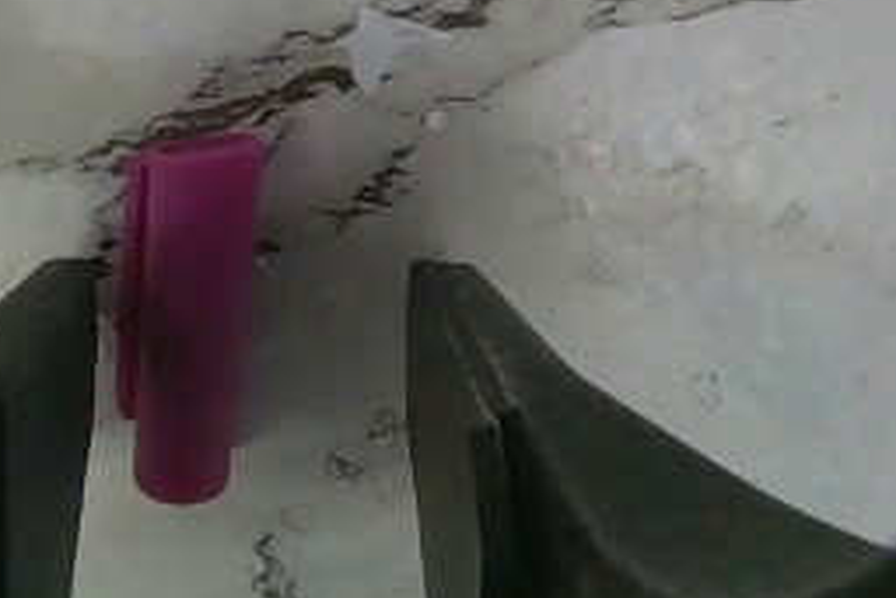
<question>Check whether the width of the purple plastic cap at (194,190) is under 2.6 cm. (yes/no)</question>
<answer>Yes.</answer>
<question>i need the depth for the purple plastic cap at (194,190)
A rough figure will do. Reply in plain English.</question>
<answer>It's 15 cm away.</answer>
